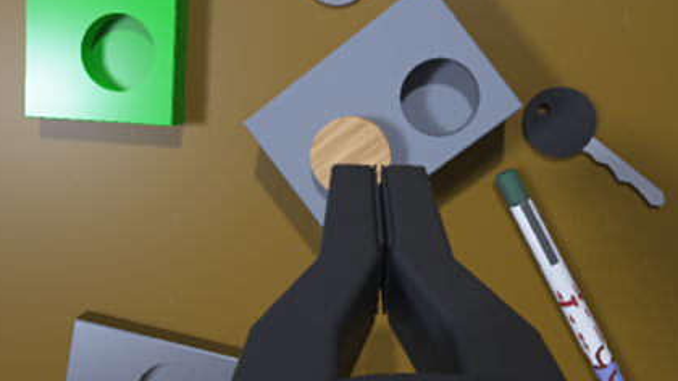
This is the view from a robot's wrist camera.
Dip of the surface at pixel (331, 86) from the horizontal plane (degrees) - 0°
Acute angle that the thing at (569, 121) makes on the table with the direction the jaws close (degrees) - 29°
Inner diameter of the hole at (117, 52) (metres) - 0.029 m
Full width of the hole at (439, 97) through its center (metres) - 0.025 m
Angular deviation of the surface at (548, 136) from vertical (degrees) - 90°
